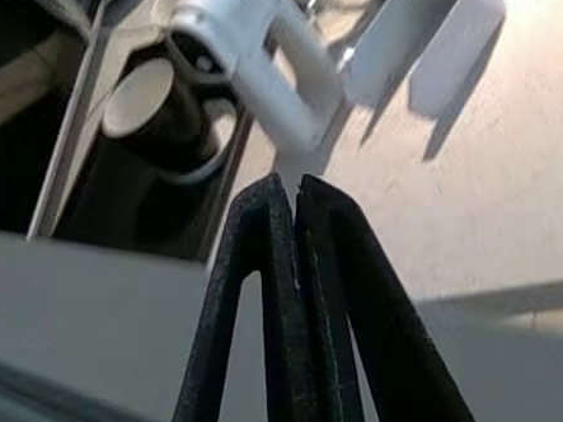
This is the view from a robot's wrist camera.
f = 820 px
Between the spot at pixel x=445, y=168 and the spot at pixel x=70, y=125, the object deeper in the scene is the spot at pixel x=70, y=125.
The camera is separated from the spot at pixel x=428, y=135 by 71.0 cm.
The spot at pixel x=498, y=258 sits 60.4 cm from the camera.
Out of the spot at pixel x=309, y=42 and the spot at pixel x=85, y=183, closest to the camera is the spot at pixel x=309, y=42.
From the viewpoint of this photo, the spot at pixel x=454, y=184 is 66.4 cm away.
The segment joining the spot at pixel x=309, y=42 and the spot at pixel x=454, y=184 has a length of 20.5 cm.
